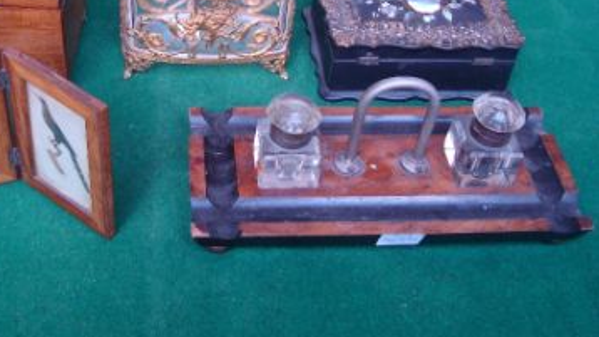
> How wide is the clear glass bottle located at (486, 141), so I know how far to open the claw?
6.9 centimeters.
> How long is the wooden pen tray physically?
33.3 centimeters.
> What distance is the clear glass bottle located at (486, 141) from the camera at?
110.9 centimeters.
